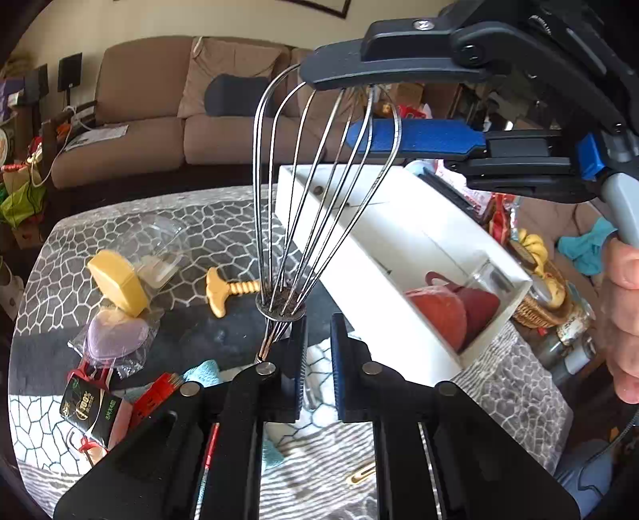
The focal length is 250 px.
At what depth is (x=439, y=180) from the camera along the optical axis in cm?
51.3

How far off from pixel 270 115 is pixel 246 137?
1.171 ft

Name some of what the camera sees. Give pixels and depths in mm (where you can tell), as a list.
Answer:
- whisk [319, 191]
- yellow corkscrew-like handle [228, 291]: 290 mm
- white container [403, 255]: 447 mm
- yellow-lidded clear jar [135, 267]
- table [224, 224]: 403 mm

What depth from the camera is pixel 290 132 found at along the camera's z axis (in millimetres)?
1019

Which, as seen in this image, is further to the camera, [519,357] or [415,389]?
[519,357]

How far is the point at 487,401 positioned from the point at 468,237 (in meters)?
0.313

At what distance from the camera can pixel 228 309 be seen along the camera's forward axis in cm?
28.1

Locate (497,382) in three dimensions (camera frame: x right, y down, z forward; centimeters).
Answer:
(27.4, 19.0, 26.7)

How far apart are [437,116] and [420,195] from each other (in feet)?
6.847

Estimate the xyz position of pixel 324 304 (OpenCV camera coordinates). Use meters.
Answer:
(0.009, 0.062, 0.325)

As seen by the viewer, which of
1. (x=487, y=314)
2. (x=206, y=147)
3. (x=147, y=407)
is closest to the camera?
(x=147, y=407)

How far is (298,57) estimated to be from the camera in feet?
3.829

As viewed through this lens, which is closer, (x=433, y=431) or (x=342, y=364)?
(x=433, y=431)

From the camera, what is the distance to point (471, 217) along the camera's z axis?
1.435ft

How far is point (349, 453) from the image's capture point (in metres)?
0.183

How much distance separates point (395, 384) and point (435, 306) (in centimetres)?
18.3

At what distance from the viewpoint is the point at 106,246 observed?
0.951ft

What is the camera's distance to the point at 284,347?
0.313ft
